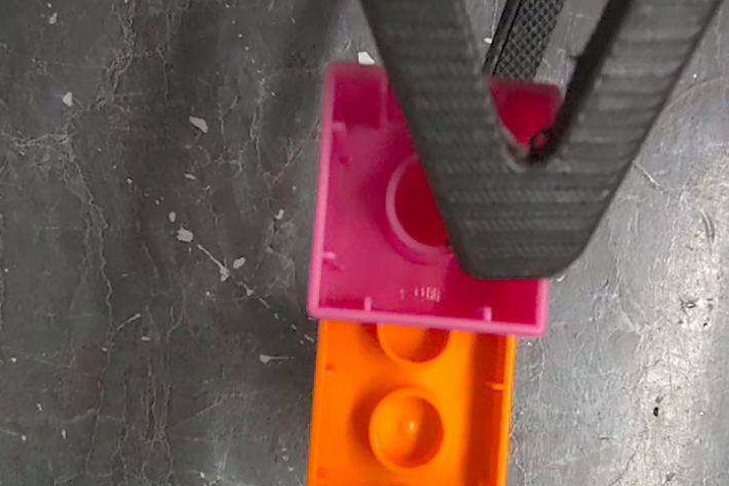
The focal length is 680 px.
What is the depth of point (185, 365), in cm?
23.1
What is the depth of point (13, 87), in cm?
23.2
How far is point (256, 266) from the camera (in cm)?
23.4
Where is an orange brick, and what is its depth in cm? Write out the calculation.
Position in the image: (414, 389)
Edge pixels: (311, 440), (507, 455)
Size in the image = √((507 - 311)² + (455 - 440)²) = 197 px
Real size ≈ 2.8 cm
Depth = focal length · real size / size in the image = 680 · 2.8 / 197 = 9.7 cm
